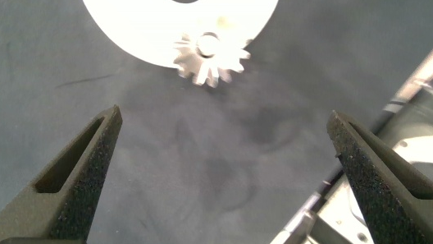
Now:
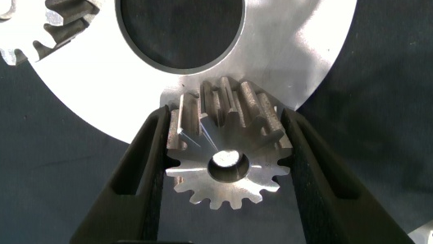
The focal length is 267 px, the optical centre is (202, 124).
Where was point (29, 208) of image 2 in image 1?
[45, 130]
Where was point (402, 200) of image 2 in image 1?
hidden
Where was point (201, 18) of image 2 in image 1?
out of view
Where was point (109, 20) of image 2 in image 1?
out of view
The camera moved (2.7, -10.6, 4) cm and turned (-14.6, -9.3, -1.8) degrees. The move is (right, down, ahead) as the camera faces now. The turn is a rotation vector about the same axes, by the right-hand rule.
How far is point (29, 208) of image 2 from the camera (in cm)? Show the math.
Match in image 1: (45, 130)
Lens distortion: small
Without the rotation = (45, 130) rotated by (14.6, 9.3, 1.8) degrees = (96, 59)
Parallax in y = 59 - 208 = -149 px
Pixels from centre = 59 - 124 = -65 px
Depth = (focal length × move down - pixels from centre × move ahead) / parallax = (267 × (-10.6) - (-65) × 4) / (-149) = (-2830.2 - (-260)) / (-149) = -2570.2 / (-149) = 17.2 cm
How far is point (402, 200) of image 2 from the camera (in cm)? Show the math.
Match in image 1: hidden, so can't triangulate
Estimated depth ≈ 17.4 cm
